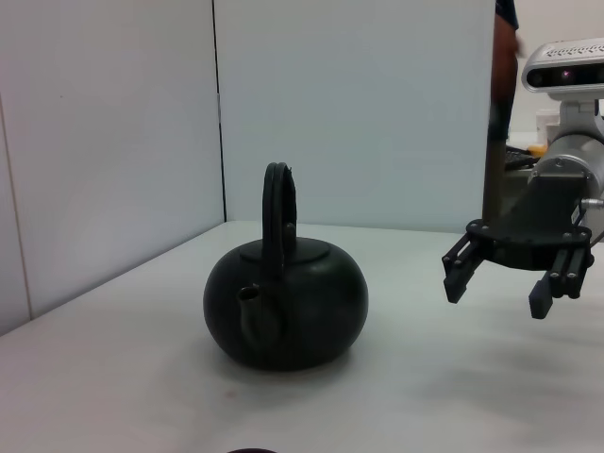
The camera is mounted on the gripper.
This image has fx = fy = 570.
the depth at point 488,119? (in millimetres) 784 millimetres
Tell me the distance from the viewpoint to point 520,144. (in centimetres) 201.4 centimetres
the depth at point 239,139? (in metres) 0.900 metres
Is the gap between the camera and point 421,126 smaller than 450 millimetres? no
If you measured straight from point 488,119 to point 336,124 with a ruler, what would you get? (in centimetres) 21.1 centimetres
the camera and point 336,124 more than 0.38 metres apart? yes
